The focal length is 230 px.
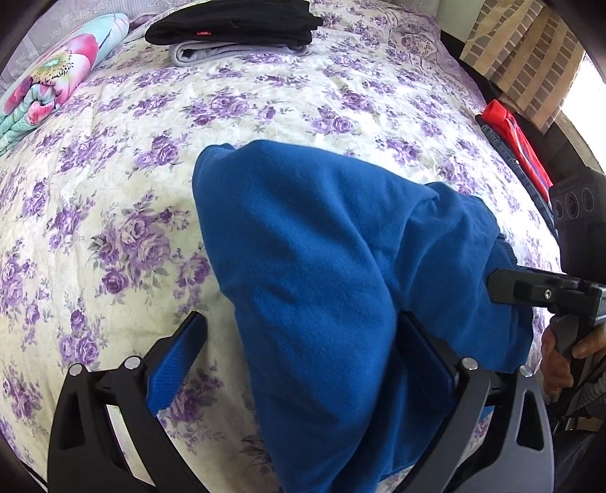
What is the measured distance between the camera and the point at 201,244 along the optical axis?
0.13 m

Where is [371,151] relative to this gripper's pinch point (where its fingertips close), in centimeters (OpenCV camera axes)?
(6.5, -12.4, 6.1)

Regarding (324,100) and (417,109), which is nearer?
(324,100)

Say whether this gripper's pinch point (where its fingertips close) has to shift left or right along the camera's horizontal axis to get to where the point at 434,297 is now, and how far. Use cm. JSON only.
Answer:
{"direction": "right", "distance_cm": 6.2}

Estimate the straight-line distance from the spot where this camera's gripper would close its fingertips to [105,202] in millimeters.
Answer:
167

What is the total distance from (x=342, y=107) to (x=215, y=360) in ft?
0.85

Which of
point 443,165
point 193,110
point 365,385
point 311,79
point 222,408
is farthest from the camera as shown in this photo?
point 311,79

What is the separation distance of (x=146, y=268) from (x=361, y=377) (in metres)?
0.13

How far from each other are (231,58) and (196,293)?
346mm

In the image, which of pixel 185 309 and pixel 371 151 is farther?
pixel 371 151

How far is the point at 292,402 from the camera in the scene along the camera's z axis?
0.231 feet

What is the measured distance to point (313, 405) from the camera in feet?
0.21

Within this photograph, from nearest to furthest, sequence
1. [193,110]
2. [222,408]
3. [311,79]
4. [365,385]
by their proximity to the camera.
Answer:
[365,385], [222,408], [193,110], [311,79]

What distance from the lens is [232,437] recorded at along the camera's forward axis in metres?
0.09

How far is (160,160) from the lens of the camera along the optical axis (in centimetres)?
15.6

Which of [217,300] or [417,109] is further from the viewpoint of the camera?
[417,109]

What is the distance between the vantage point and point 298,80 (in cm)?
24.0

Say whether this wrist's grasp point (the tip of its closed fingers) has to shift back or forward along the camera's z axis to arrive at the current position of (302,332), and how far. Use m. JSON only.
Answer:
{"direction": "back", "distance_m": 0.062}

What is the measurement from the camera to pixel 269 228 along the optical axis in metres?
0.07

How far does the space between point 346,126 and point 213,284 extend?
18.8 centimetres

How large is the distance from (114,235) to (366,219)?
15.8 cm

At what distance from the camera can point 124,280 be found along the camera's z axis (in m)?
0.11

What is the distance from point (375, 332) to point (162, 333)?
109 mm

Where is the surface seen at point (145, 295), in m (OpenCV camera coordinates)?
(-0.091, 0.027, 0.113)

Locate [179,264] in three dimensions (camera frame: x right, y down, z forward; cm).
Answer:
(-7.1, 0.9, 12.5)

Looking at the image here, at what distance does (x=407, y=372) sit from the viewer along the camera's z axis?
84 mm

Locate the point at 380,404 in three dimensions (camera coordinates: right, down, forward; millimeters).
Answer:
(33, 64, 77)
